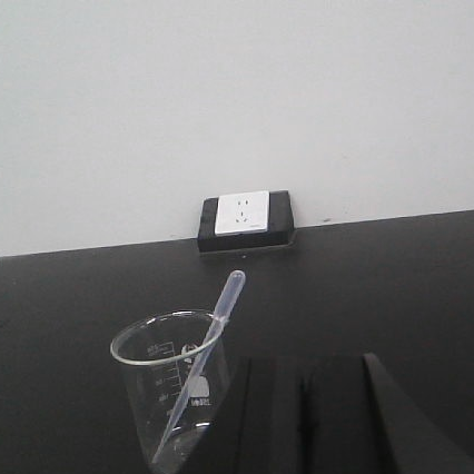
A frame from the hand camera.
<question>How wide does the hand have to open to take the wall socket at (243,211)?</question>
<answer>86 millimeters</answer>
